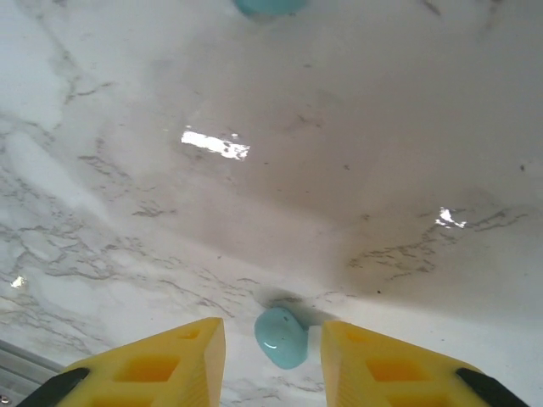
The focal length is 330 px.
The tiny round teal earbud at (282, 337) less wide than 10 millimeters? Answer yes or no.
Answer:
no
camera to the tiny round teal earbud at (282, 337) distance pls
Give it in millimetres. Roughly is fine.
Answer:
Somewhere near 104 millimeters.
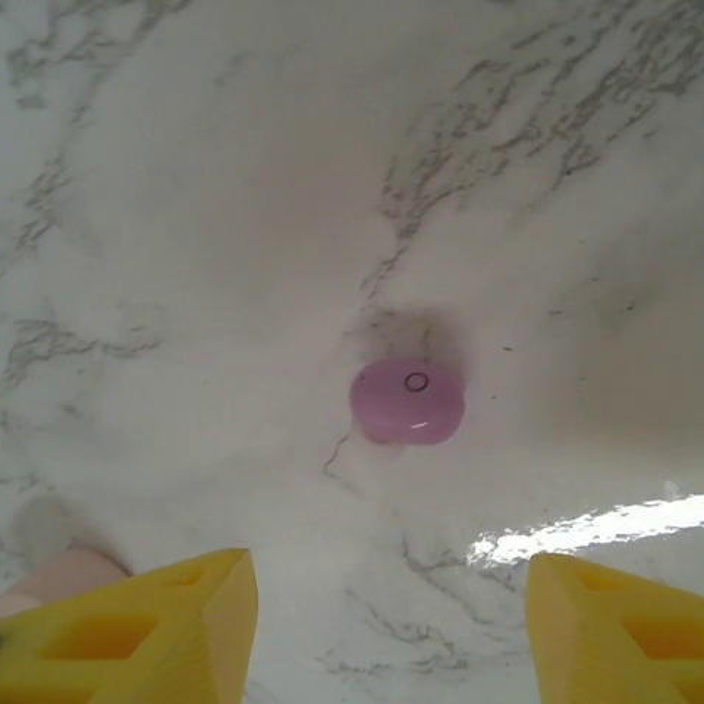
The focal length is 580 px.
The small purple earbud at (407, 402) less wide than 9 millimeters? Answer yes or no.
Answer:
no
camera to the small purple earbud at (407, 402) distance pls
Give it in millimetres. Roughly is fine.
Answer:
Somewhere near 101 millimeters.
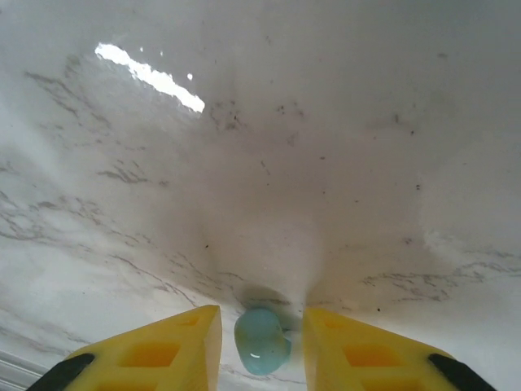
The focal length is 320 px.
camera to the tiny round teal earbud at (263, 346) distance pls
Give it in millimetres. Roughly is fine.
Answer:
Somewhere near 89 millimeters.
